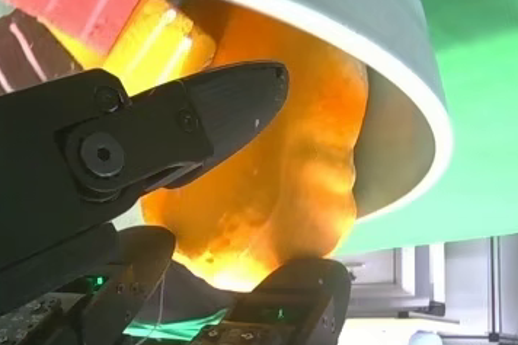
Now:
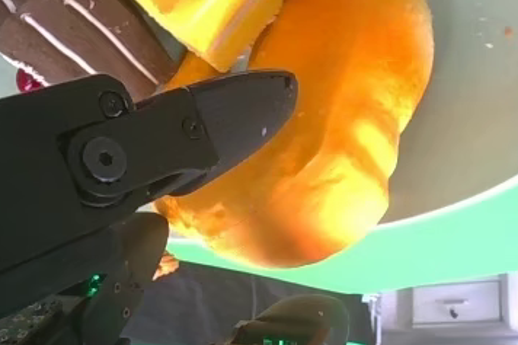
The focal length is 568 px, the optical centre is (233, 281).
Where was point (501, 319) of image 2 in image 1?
[395, 281]
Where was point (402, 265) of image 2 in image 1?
hidden
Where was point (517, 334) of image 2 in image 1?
[408, 295]
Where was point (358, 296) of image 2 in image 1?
hidden
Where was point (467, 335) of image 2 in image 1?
[365, 296]
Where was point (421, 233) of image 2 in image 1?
hidden
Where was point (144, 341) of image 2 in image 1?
hidden
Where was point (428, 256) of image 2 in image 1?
hidden
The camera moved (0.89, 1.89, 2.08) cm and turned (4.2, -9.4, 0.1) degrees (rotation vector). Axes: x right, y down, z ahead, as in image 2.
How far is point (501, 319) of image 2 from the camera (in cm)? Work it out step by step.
Match in image 1: (395, 281)
Lens distortion: small
With the camera's turn undone = (395, 281) rotated by (-4.2, 9.4, -0.1) degrees = (502, 324)
Disparity in y = 324 − 319 = 5 px, too small to triangulate
Estimated depth ≈ 200.5 cm
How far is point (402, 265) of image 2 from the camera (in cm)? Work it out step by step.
Match in image 1: hidden, so can't triangulate
Estimated depth ≈ 65.3 cm
